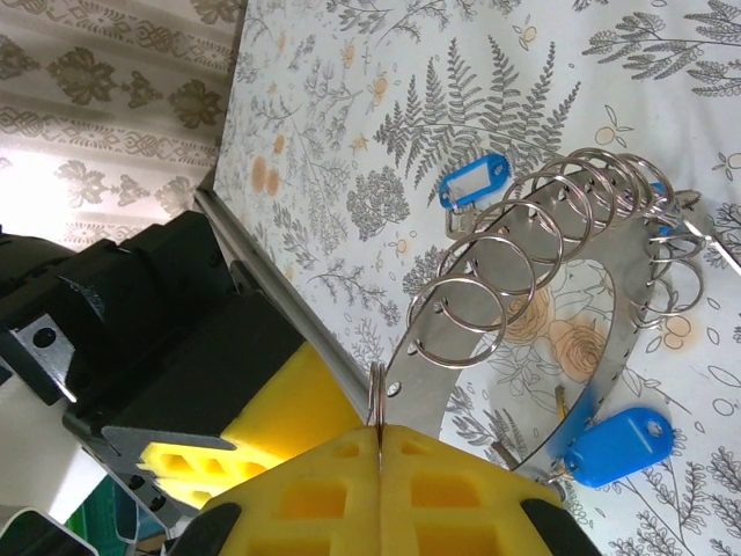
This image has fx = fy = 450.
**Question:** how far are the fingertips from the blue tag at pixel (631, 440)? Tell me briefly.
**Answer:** Approximately 14.3 cm.

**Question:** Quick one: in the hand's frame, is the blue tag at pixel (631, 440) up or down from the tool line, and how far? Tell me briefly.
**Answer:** The gripper should go 6.7 cm down.

